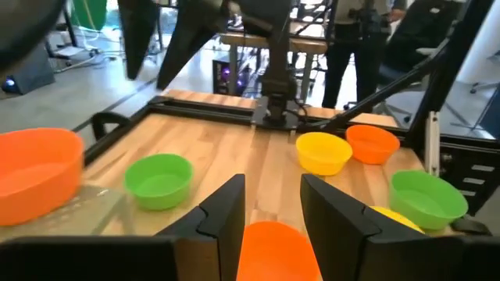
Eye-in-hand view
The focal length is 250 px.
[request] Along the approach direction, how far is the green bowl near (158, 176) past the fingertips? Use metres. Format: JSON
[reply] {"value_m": 0.359}
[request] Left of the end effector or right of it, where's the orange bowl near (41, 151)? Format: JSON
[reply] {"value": "left"}
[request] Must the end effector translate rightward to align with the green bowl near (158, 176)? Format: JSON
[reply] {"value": false}
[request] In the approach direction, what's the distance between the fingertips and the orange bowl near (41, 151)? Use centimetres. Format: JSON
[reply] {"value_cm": 16.6}
